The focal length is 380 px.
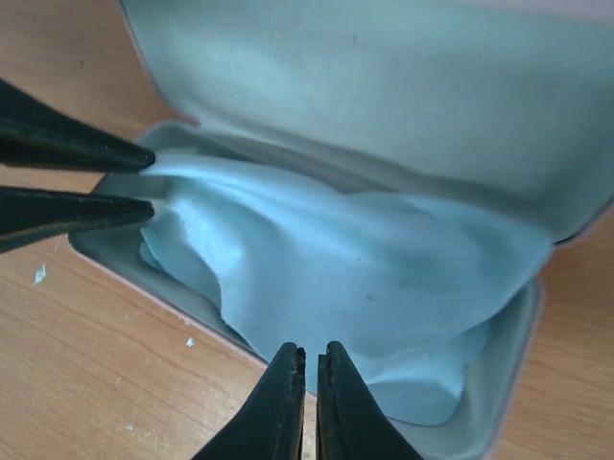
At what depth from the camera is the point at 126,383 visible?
181 millimetres

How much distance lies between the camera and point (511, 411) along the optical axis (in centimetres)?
12.8

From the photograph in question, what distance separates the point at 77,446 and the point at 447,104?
232 mm

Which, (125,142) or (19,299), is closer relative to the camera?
(125,142)

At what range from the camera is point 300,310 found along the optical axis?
5.10 inches

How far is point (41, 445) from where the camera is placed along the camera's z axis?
0.196 m

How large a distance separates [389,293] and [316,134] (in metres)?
0.069

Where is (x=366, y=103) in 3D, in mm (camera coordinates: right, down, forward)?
(21, -45, 133)

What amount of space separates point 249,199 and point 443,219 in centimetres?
6.9

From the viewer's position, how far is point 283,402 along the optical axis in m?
0.063

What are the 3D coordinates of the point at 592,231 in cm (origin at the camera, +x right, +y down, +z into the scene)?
(9.5, 0.1, 12.3)

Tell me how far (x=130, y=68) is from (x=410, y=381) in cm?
19.2

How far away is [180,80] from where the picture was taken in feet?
0.546

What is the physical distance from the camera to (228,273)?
5.38 inches

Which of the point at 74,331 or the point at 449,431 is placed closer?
the point at 449,431

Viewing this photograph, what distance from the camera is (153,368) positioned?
0.176m

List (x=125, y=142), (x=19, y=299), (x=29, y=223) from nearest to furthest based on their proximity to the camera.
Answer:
(x=29, y=223) → (x=125, y=142) → (x=19, y=299)

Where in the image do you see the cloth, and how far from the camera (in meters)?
(365, 259), 0.130 meters
